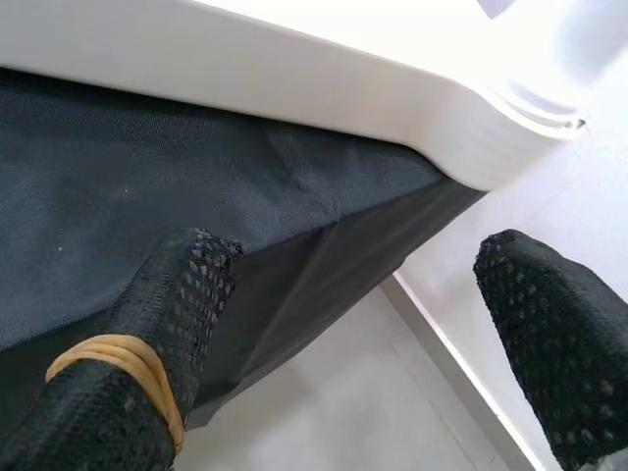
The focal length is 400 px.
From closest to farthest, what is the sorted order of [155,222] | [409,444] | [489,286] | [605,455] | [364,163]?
[605,455], [489,286], [155,222], [364,163], [409,444]

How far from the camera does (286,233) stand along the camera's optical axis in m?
0.18

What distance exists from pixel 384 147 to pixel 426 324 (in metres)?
0.69

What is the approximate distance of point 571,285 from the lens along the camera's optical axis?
7.2cm

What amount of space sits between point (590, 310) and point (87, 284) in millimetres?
139

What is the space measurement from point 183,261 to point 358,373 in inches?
32.55

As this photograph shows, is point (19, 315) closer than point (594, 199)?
Yes

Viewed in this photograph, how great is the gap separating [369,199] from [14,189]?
16.1 cm

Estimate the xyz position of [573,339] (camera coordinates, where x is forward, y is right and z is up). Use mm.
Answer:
(68, 43, -19)

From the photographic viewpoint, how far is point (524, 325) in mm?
80

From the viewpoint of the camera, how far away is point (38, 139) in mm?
157

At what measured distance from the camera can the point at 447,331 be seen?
2.816 feet

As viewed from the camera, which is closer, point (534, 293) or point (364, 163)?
point (534, 293)

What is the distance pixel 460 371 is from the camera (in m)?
0.85

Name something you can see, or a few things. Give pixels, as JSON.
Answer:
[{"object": "yellow rubber band", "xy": [124, 367]}, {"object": "tabletop", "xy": [472, 128]}]

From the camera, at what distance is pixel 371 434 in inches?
31.61

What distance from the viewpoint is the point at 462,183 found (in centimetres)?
27.8

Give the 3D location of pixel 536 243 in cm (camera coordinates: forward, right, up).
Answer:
(8.6, 4.7, -0.4)
